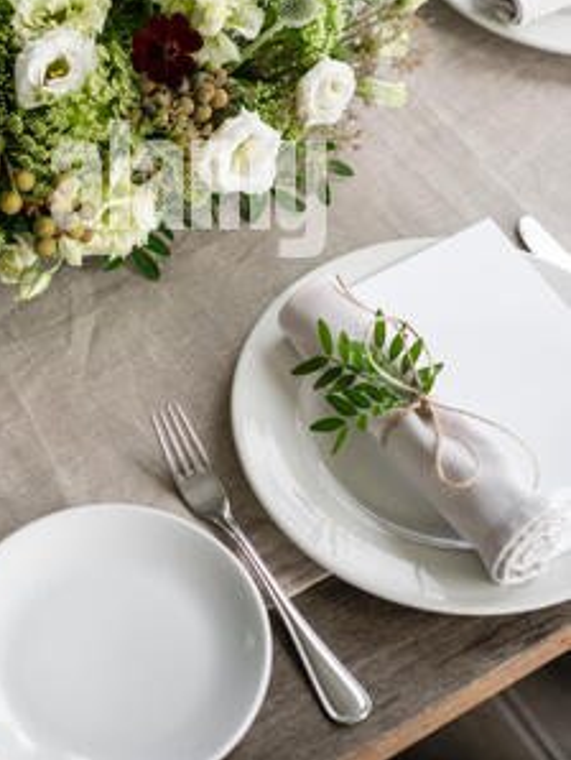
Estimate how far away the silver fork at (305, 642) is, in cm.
78.8
